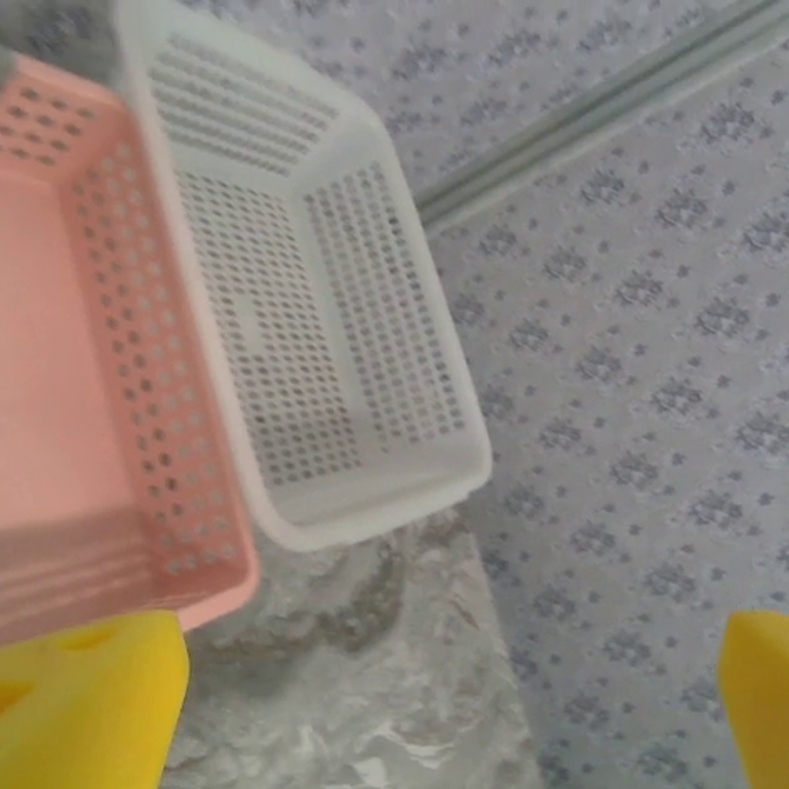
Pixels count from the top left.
Query: distance gripper fingertips→the pink basket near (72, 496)?
Result: 0.336 meters.
